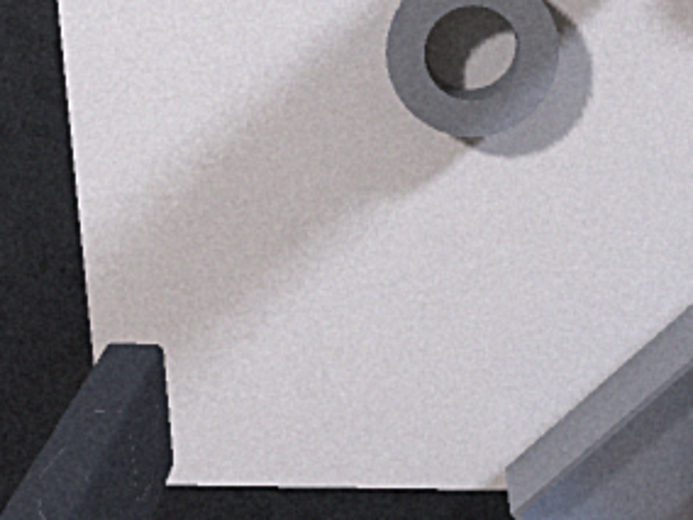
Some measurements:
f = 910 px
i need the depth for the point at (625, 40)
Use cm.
30.6cm
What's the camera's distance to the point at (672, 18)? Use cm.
30.1cm
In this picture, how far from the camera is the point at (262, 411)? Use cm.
37.6cm
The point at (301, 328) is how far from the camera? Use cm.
36.0cm
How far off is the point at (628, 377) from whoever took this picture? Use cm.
34.5cm
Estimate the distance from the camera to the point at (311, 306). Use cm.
35.6cm
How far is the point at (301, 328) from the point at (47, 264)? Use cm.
10.0cm
